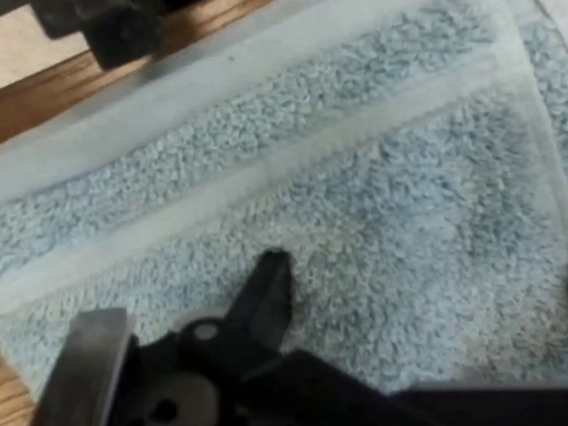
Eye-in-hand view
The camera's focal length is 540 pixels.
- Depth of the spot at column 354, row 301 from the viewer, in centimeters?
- 14.9 centimetres
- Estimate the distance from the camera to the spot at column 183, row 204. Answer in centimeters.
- 15.4 centimetres
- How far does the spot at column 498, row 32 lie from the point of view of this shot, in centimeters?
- 13.4 centimetres
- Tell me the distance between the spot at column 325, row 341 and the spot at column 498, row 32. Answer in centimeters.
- 9.5 centimetres
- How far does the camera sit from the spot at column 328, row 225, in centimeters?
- 14.9 centimetres
